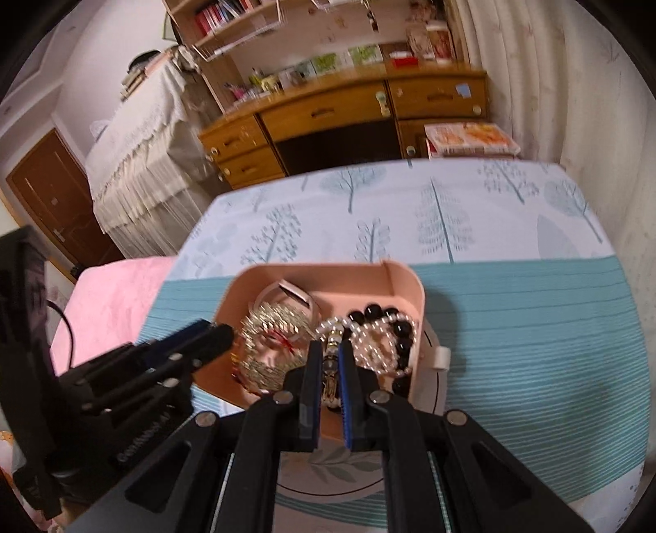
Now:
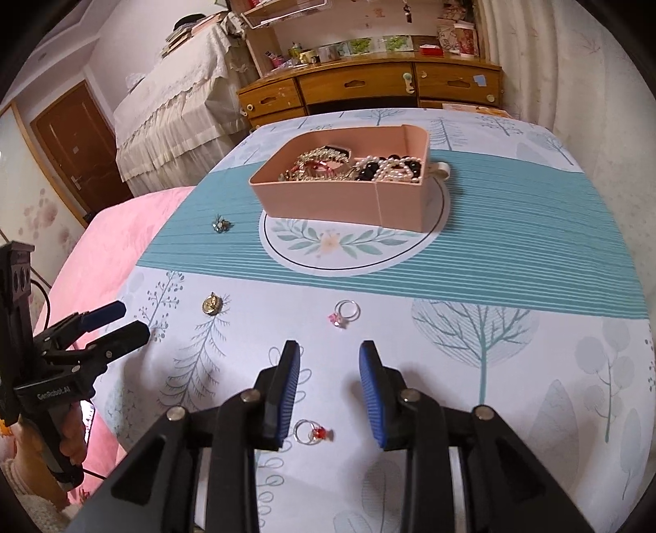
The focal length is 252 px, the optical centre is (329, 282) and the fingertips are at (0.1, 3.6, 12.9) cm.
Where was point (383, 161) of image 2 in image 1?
[356, 325]
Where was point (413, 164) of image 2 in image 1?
[399, 327]
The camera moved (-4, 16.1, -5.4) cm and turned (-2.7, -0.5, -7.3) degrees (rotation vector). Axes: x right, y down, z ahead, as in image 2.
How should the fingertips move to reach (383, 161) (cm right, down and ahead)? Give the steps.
Match in image 1: (356, 325)
Lens distortion: too large to triangulate
Depth by eye ~ 25.1 cm
Right of the camera ~ 6.0 cm
Down from the camera ~ -13.4 cm
From the fingertips = (right, down, depth) - fingertips = (6.0, -13.4, 25.1) - (0.1, 3.6, 12.9) = (5.9, -17.0, 12.2) cm
Would closing now pinch that exact spot? no
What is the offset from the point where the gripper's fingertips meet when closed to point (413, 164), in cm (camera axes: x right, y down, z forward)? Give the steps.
Match in image 1: (399, 327)
Lens distortion: too large to triangulate
Depth by eye ~ 24.0 cm
Right of the camera ~ 9.1 cm
Down from the camera ~ -12.8 cm
From the fingertips = (right, down, depth) - fingertips = (9.1, -12.8, 24.0) - (0.1, 3.6, 12.9) = (9.0, -16.4, 11.1) cm
Would closing now pinch that exact spot? no
